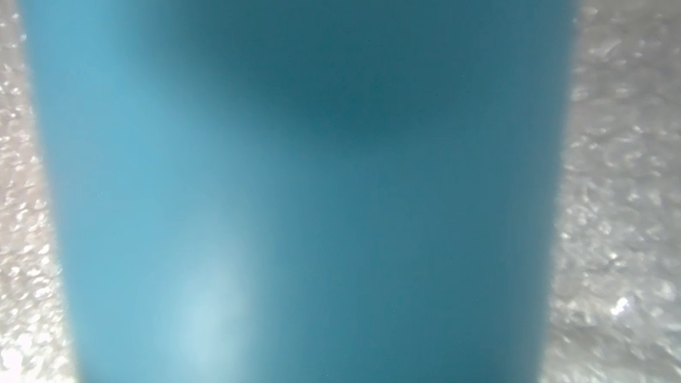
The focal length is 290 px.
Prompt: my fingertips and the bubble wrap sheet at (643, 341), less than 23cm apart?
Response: yep

